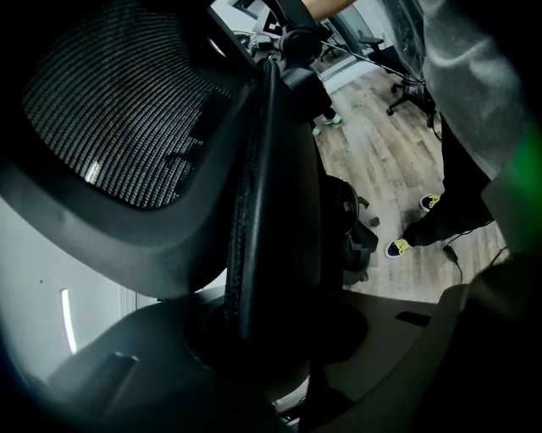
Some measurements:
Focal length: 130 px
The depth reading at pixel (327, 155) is 116 centimeters.
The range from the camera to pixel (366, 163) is 86 centimeters.
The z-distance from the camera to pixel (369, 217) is 78 centimeters.
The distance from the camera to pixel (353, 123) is 99 centimeters.
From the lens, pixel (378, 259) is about 68 centimeters away.
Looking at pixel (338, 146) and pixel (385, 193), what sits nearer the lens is pixel (385, 193).
